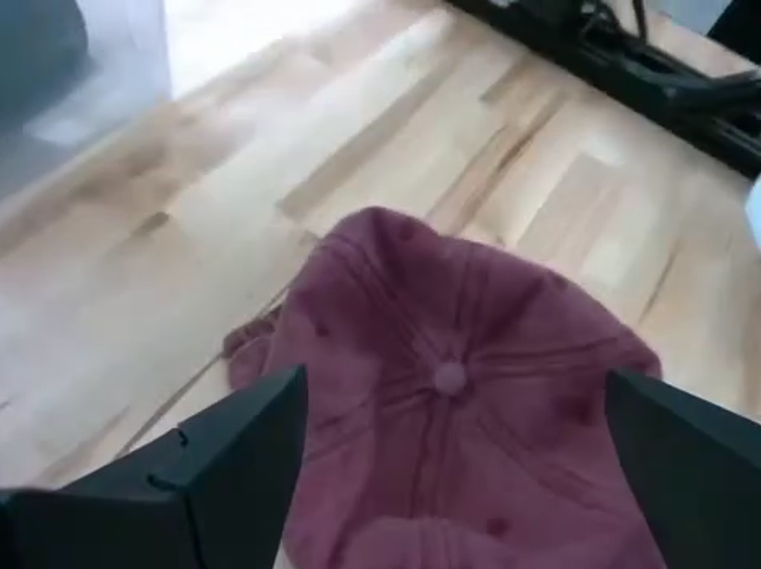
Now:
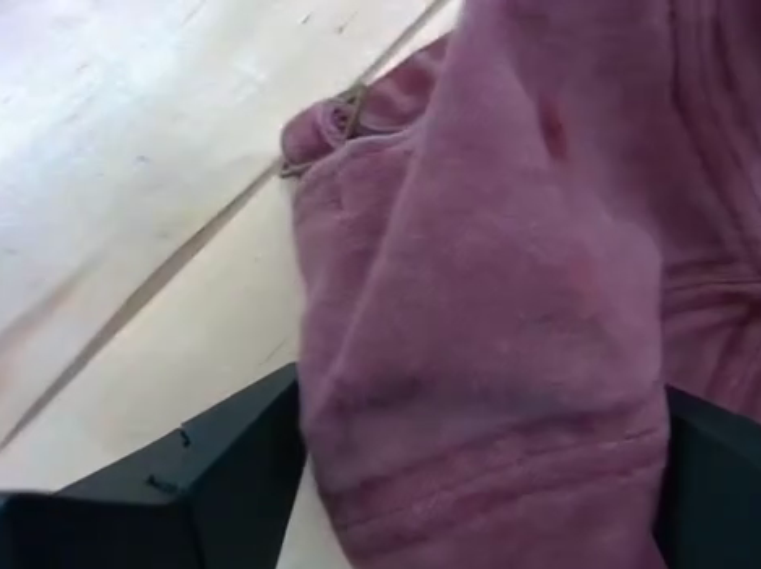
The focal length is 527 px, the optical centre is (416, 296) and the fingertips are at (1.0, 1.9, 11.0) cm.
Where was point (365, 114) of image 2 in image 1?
[259, 329]
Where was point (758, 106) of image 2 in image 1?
[409, 308]
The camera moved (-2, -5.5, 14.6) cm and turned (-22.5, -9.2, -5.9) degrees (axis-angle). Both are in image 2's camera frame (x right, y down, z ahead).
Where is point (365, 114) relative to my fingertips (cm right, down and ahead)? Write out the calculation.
In image 1: (259, 329)
Lens distortion: small, but the parallax is too slight for a reliable depth
Depth by eye ~ 10.3 cm
Right of the camera = (x - centre x) * depth / focal length = (365 - 416) * 10.3 / 527 = -1.0 cm
Down from the camera = (y - centre y) * depth / focal length = (114 - 296) * 10.3 / 527 = -3.6 cm
From the fingertips = (right, down, depth) - fingertips = (-1.0, -3.6, 10.3) - (1.0, 1.9, 11.0) = (-2.0, -5.5, -0.7) cm
Is that point where the fingertips would close? no
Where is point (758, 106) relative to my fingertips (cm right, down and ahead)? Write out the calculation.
In image 1: (409, 308)
Lens distortion: small
With the camera's turn undone = (409, 308) rotated by (22.5, 9.2, 5.9) degrees = (508, 94)
Disparity in x = 508 - 758 = -250 px
Pixels from centre = 508 - 416 = 92 px
Depth = (focal length * move right - pixels from centre * move ahead) / disparity = (527 * (-2) - 92 * 14.6) / (-250) = (-1054 - 1343.2) / (-250) = -2397.2 / (-250) = 9.6 cm
Right of the camera = (x - centre x) * depth / focal length = (758 - 416) * 9.6 / 527 = 6.2 cm
Down from the camera = (y - centre y) * depth / focal length = (106 - 296) * 9.6 / 527 = -3.5 cm
From the fingertips = (right, down, depth) - fingertips = (6.2, -3.5, 9.6) - (1.0, 1.9, 11.0) = (5.2, -5.4, -1.4) cm
Is that point where the fingertips would close? no
